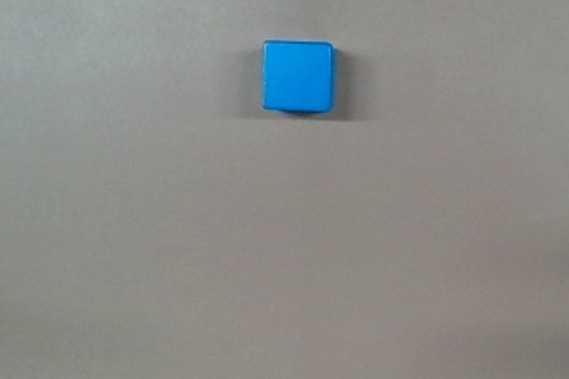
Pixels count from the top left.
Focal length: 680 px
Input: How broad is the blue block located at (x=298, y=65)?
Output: 5 centimetres
